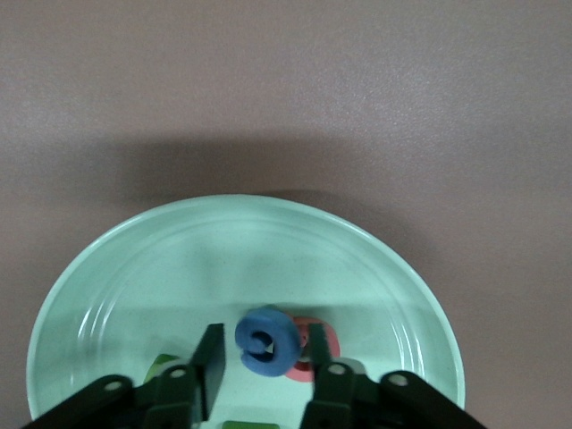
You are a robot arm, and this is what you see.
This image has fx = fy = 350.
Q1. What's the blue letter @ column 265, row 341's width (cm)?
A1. approx. 2.8 cm

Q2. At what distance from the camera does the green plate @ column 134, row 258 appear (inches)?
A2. approx. 6.3 in

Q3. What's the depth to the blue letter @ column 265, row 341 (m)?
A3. approx. 0.154 m

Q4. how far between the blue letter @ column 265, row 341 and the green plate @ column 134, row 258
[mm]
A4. approx. 71 mm

